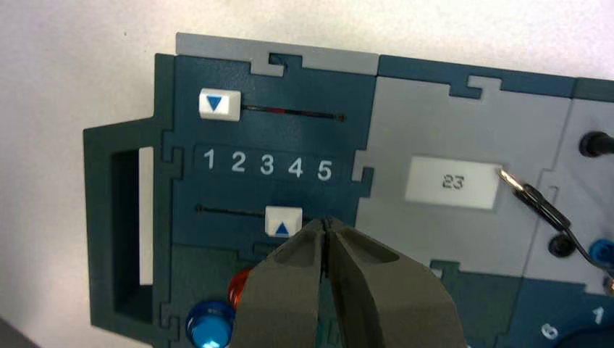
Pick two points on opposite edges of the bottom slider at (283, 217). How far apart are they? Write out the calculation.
Actual span ≈ 1.6 cm
Edges: (282, 237), (284, 207)
Apparent span = sqrt((284 - 282)^2 + (237 - 207)^2) = 30 px
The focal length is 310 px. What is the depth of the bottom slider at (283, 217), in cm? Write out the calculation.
Depth = focal length * actual span / apparent span = 310 * 1.6 / 30 = 16.5 cm
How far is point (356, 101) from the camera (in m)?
0.15
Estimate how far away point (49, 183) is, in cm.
25.5
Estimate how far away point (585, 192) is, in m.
0.16
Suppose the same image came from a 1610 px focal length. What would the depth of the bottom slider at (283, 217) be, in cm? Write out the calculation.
Depth = focal length * actual span / apparent span = 1610 * 1.6 / 30 = 85.9 cm
